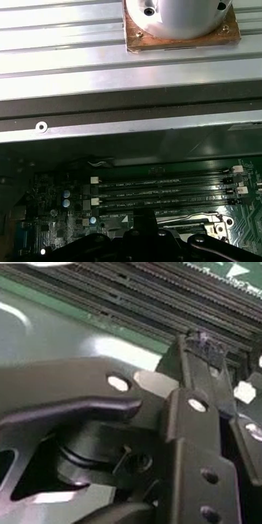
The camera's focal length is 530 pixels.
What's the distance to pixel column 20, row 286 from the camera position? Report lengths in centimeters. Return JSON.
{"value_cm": 22.0}
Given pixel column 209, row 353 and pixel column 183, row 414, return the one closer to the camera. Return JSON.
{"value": "pixel column 183, row 414"}
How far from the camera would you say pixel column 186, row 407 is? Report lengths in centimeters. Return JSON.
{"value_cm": 11.7}
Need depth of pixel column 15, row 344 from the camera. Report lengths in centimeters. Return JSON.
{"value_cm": 21.2}
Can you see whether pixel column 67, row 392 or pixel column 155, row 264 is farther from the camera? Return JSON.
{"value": "pixel column 155, row 264"}
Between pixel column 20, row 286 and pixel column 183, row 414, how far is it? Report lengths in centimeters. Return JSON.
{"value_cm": 12.9}
